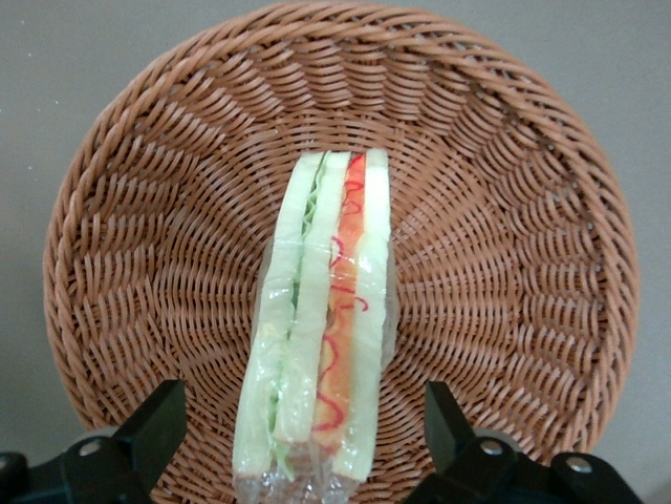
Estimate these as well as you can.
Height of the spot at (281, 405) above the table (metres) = 0.13
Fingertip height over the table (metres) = 0.10
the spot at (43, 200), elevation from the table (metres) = 0.00
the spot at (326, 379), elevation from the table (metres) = 0.12
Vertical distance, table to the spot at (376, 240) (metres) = 0.08
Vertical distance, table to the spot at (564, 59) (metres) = 0.00
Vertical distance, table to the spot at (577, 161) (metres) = 0.06
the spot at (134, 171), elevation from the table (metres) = 0.04
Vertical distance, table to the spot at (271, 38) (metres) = 0.06
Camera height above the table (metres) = 0.25
